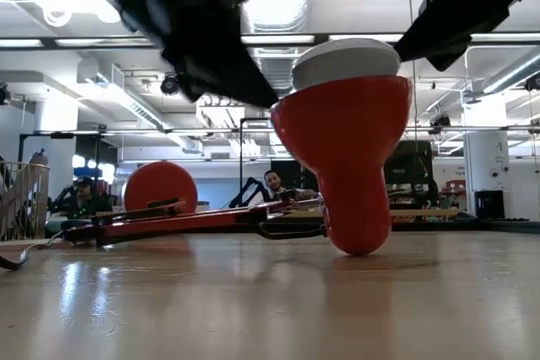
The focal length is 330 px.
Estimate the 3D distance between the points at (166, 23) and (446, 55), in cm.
31.3
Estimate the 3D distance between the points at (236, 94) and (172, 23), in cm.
9.1
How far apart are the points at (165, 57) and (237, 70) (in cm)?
7.3
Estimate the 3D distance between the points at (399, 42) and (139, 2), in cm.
21.2
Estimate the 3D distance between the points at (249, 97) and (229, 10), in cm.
7.0
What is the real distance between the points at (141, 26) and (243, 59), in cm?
8.4
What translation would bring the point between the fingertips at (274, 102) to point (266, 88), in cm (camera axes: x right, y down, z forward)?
-0.6, -0.8, -1.3
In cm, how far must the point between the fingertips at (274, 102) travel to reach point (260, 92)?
1.9
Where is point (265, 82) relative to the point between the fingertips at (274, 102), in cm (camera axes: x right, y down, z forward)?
-0.7, -1.3, -1.4
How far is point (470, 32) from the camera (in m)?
0.27
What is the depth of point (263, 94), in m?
0.27
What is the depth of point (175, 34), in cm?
27.0
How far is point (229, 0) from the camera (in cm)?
29.9
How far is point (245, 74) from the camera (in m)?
0.26
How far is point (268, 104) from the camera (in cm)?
27.4
